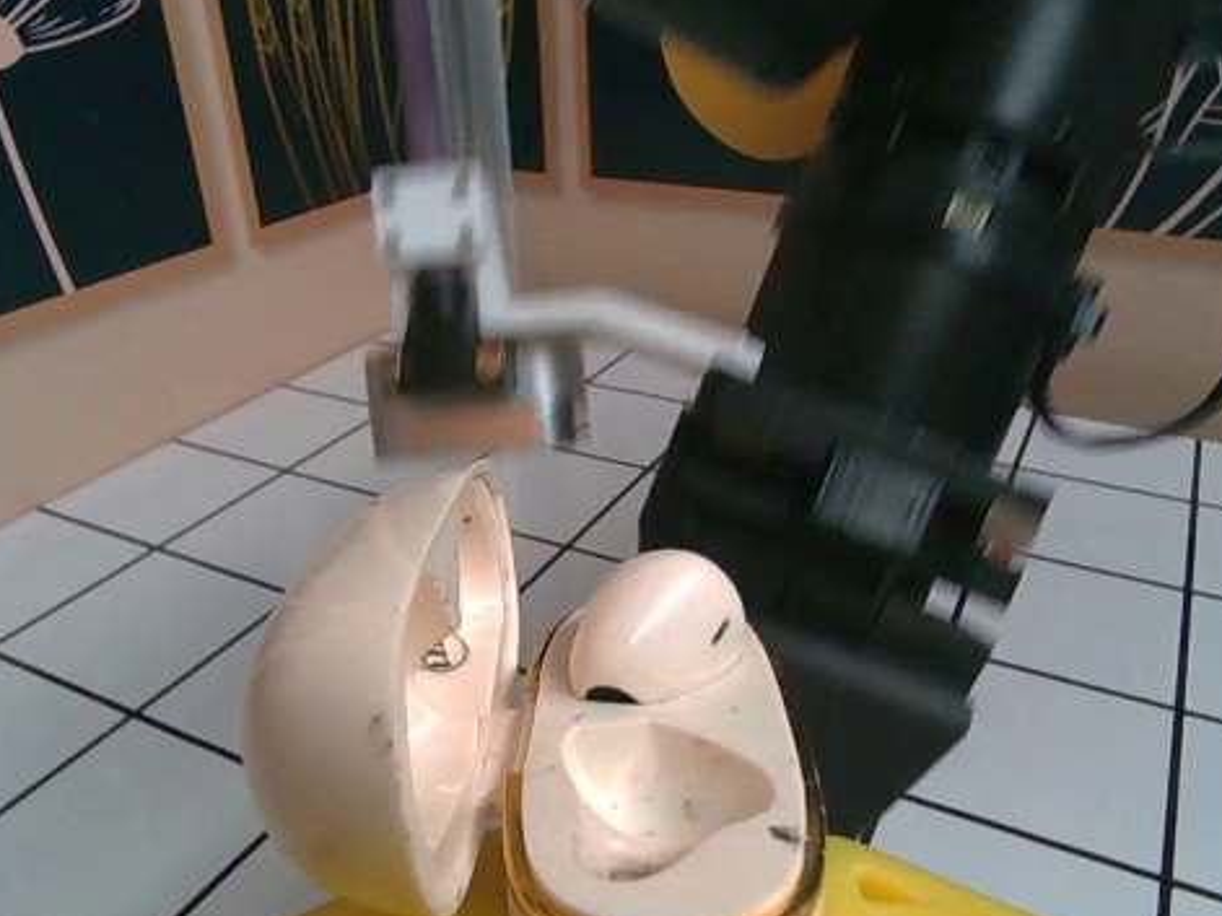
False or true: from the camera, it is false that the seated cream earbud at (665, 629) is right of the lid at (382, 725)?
false
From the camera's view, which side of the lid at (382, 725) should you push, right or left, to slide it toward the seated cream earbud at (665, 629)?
left
